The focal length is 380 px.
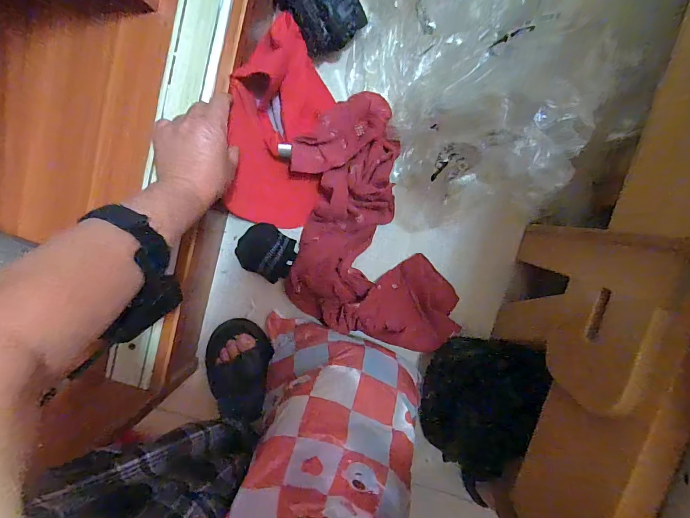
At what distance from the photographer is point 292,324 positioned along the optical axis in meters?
0.55

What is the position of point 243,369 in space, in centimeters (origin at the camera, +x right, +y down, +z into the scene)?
(-14.6, 16.1, 54.3)

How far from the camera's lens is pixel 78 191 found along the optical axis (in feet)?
1.51

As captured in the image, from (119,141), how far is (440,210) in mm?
423

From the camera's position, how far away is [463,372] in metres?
0.54

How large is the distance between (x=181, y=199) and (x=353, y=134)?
24.7 centimetres

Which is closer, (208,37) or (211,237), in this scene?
(208,37)

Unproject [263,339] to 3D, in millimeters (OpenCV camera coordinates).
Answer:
(-120, 118, 553)

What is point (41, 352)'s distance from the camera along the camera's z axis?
7.90 inches

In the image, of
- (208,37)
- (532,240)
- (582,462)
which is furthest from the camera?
(532,240)

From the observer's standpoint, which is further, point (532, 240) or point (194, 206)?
point (532, 240)

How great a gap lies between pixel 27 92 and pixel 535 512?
719 mm

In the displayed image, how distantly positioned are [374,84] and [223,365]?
1.497 feet

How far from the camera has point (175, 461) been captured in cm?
33.0

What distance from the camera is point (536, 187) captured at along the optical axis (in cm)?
32.6

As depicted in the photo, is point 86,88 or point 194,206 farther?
point 86,88

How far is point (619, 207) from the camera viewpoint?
0.36 meters

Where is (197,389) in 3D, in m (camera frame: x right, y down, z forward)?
(-0.227, 0.202, 0.579)

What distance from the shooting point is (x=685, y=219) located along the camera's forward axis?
0.914 feet

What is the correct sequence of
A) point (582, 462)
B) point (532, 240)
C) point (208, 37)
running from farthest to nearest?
point (532, 240)
point (208, 37)
point (582, 462)

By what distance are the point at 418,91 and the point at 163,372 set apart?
477mm

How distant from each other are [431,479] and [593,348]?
372mm

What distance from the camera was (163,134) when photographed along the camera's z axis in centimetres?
36.7
